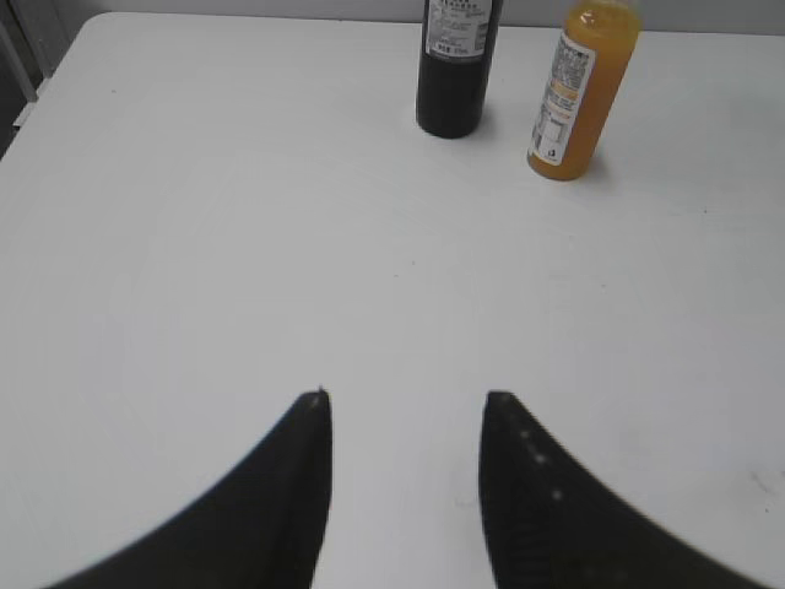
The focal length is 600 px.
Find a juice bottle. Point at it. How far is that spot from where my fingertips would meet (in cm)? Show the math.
Where the fingertips would meet: pixel (406, 440), depth ≈ 12.0 cm
Juice bottle: pixel (601, 31), depth ≈ 41.7 cm
Ahead = object depth - fingertip depth = 41.7 - 12.0 = 29.7 cm
Right of the fingertips ≈ 13.9 cm
Down from the fingertips ≈ -20.2 cm
Total distance = √(ahead² + right² + down²) = √(29.7² + 13.9² + (-20.2)²) = 38.5 cm
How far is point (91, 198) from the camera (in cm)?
47.3
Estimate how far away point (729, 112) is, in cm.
59.9
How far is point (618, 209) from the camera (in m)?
0.501
